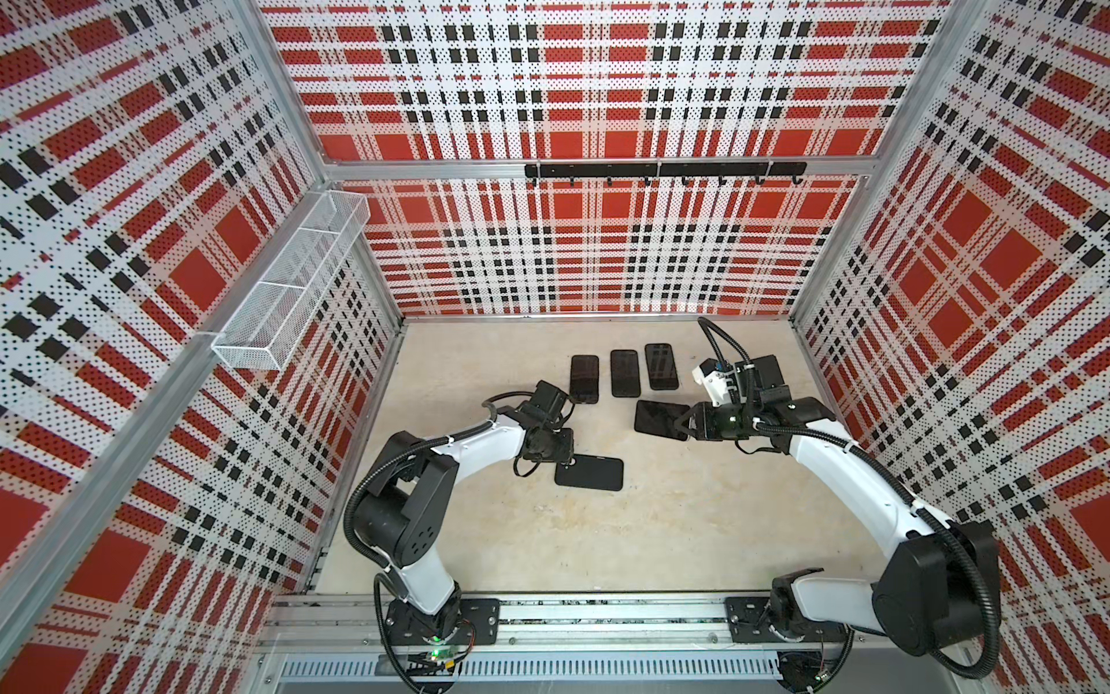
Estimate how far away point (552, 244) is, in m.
1.099
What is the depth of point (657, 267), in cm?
117.4
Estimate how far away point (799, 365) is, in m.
1.130
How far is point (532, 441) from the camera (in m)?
0.692
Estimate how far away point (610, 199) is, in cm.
99.8
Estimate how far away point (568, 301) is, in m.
1.273
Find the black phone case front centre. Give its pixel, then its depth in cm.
(625, 377), 110.3 cm
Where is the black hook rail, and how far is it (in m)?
(533, 172), 0.895 m
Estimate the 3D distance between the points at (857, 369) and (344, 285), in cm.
125.7
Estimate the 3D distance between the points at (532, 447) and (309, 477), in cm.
52.4
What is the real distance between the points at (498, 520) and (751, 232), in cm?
91.1
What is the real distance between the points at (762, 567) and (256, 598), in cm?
92.1
